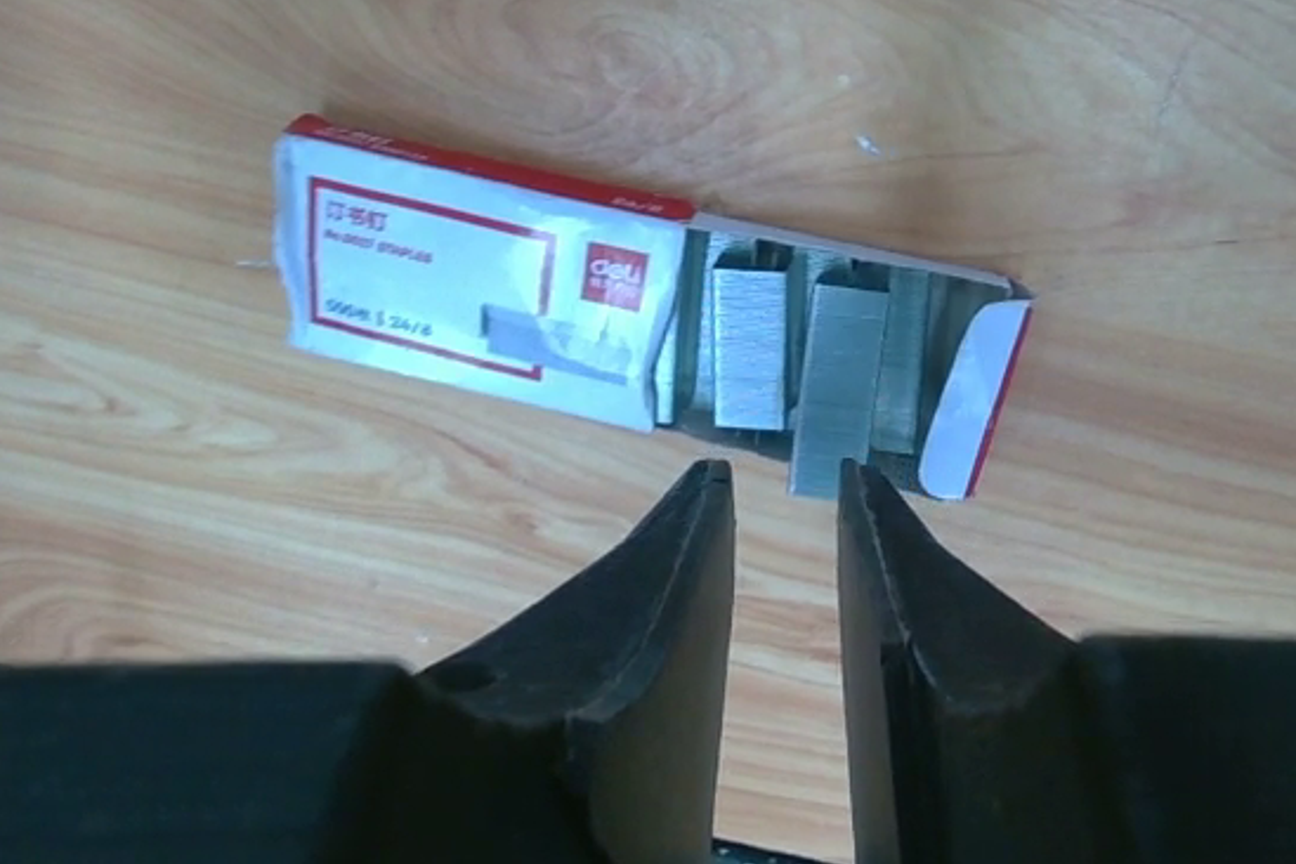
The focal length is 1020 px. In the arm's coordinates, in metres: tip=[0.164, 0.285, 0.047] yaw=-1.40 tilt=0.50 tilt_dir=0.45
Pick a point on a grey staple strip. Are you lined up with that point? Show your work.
Grey staple strip: pixel (848, 308)
Spot straight below the gripper: (773, 421)
Gap right in the image ≈ 0.013 m
Gap up in the image ≈ 0.021 m
Image right, in the arm's axes = (cos(yaw), sin(yaw)) = (cos(-1.40), sin(-1.40)) = (0.170, -0.985)
Image up, in the arm's axes = (-sin(yaw), cos(yaw)) = (0.985, 0.170)
Move = gap right * image right + gap up * image up = 0.013 * (0.170, -0.985) + 0.021 * (0.985, 0.170) = (0.023, -0.009) m
New position = tip + move = (0.164, 0.285) + (0.023, -0.009) = (0.187, 0.276) m
Distance to move = sqrt(0.023^2 + (-0.009)^2) = 0.025 m
Lined up (within 0.02 m)? 0.025 >= 0.02, so no
